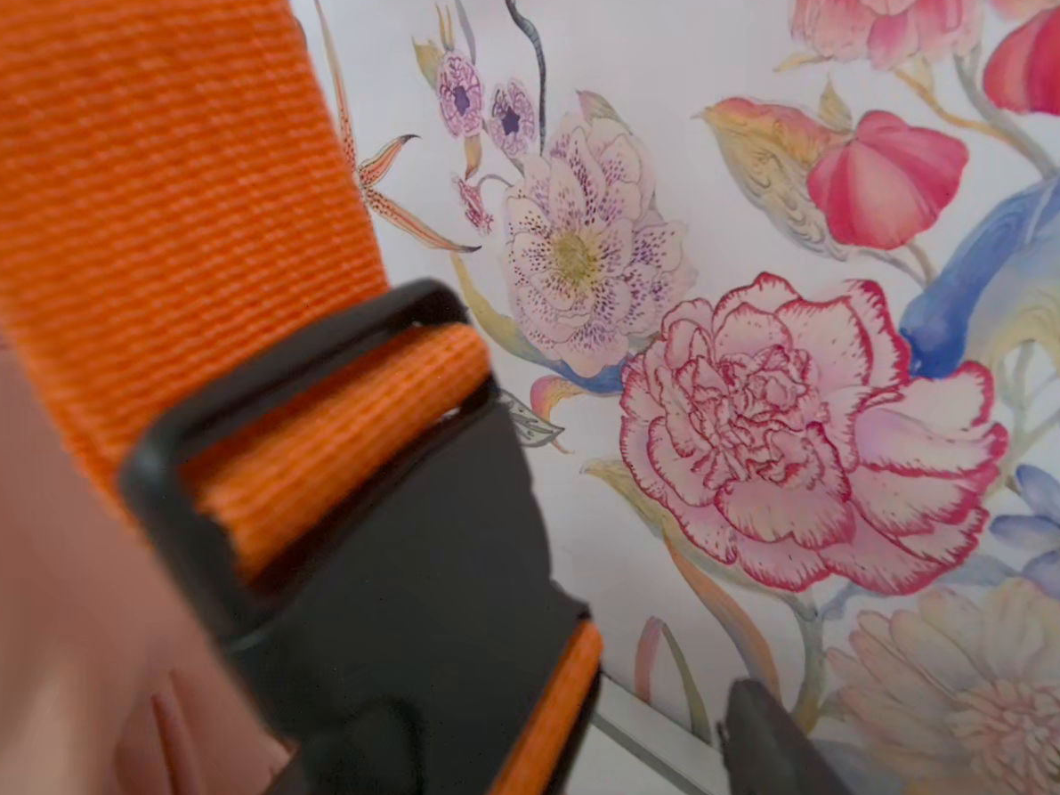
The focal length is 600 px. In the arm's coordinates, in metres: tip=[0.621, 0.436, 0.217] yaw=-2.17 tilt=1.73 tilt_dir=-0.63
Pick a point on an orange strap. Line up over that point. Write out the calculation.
Orange strap: at (47, 19)
Going straight down, the gripper lands at: (556, 718)
Error right in the picture ≈ -0.031 m
Error up in the picture ≈ -0.017 m, ignoring height (the point only appears above the landing spot because of the viewpoint)
Picture right, in the arm's axes = (cos(yaw), sin(yaw)) = (cos(-2.17), sin(-2.17)) = (-0.564, -0.826)
Picture up, in the arm's axes = (-sin(yaw), cos(yaw)) = (0.826, -0.564)
Move = error right × picture right + error up × picture up = -0.031 × (-0.564, -0.826) + (-0.017) × (0.826, -0.564) = (0.003, 0.035) m
New position = tip + move = (0.621, 0.436) + (0.003, 0.035) = (0.624, 0.471) m
Length of the move = √(0.003² + 0.035²) = 0.035 m
Lined up to begin with (within 0.02 m)? 0.035 ≥ 0.02, so no
